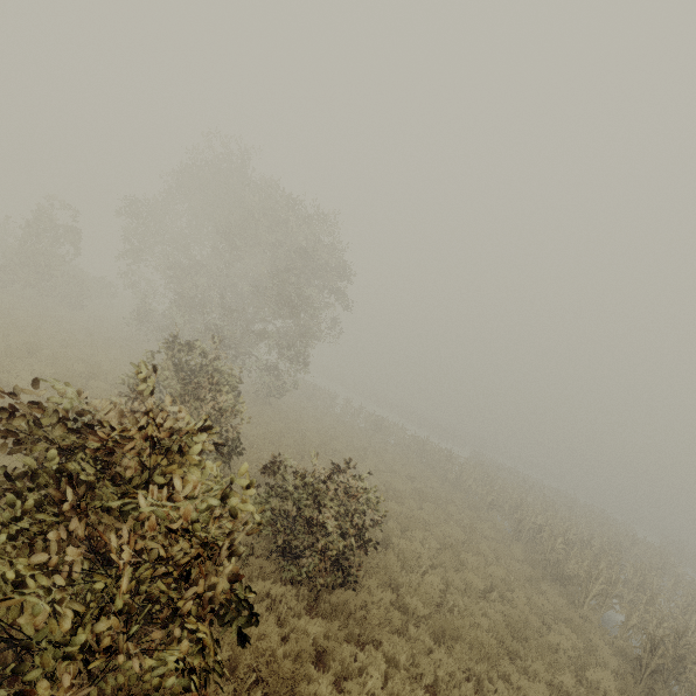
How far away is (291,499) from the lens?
7.76 metres

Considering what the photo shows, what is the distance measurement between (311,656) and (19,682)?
12.9 ft

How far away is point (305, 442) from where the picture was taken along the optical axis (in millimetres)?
18511

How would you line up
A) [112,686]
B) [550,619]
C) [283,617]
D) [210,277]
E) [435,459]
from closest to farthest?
[112,686], [283,617], [550,619], [210,277], [435,459]

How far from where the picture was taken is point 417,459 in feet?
86.6

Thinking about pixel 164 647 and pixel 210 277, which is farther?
pixel 210 277

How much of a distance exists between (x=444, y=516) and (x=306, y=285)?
1348cm

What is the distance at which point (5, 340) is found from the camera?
45.4 ft

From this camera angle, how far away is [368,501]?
29.0ft

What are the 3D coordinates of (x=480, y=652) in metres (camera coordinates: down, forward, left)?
(6.23, 7.85, -2.70)

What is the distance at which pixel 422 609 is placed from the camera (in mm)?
8282

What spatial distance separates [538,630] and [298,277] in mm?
16407

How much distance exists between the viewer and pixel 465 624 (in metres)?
8.35

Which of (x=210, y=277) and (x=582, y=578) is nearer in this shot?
(x=582, y=578)

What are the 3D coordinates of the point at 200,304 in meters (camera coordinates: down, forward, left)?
(-2.47, 20.84, 8.35)

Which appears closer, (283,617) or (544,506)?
(283,617)

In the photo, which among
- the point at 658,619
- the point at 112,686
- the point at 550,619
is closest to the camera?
the point at 112,686

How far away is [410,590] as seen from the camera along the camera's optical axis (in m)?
8.86

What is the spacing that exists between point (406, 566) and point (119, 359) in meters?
15.3

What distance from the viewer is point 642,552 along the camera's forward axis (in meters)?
24.2

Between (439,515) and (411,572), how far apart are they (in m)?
5.27
